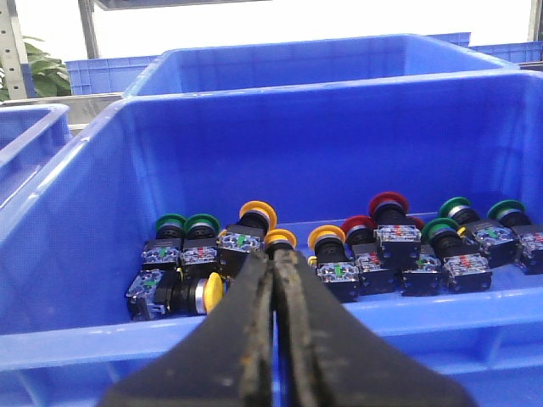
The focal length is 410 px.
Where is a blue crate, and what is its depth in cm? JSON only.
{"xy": [223, 68], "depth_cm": 72.4}
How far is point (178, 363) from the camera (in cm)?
6.6
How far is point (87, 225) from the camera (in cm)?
29.6
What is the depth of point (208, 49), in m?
0.709
